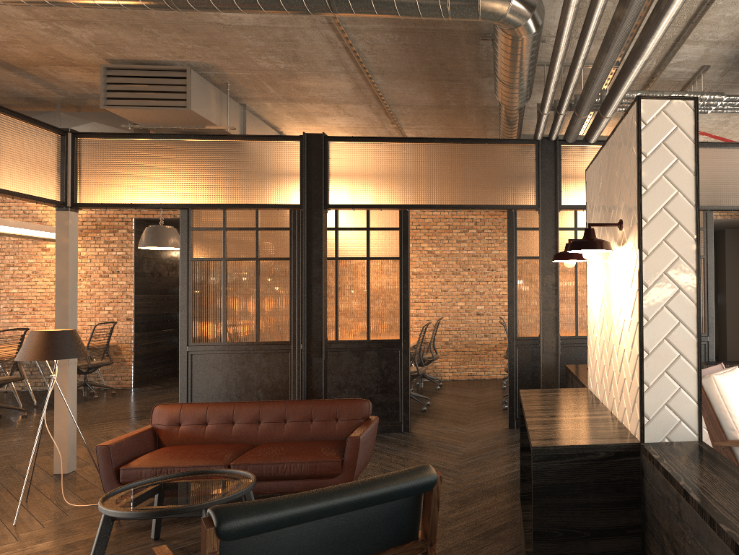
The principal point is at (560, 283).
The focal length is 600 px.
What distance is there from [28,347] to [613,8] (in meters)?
4.27

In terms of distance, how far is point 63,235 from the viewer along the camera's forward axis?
4.80 meters

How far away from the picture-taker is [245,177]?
4996 mm

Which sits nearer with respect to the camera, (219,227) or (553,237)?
(553,237)

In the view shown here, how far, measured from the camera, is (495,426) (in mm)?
6301

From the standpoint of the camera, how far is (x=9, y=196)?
14.0ft

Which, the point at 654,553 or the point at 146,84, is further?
the point at 146,84

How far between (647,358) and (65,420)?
16.5ft

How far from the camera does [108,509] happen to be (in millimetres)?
2880

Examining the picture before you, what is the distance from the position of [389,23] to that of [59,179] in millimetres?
3160

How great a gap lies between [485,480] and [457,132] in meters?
3.62

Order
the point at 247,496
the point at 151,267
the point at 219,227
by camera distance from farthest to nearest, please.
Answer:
the point at 151,267 → the point at 219,227 → the point at 247,496

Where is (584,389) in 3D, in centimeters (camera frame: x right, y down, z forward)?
(15, 61, 346)

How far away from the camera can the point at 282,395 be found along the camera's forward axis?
599 centimetres

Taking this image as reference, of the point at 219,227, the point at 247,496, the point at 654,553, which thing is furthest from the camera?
the point at 219,227

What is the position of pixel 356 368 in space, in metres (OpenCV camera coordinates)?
(-2.05, 0.85, 6.07)

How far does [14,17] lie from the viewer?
366cm

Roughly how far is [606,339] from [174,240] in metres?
6.15

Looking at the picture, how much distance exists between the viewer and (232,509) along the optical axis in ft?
5.50

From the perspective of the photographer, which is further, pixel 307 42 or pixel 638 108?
pixel 307 42

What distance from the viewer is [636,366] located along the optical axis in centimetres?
229

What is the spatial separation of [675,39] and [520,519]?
3227 mm

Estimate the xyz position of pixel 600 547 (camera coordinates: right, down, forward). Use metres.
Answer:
(0.15, 0.96, 2.20)
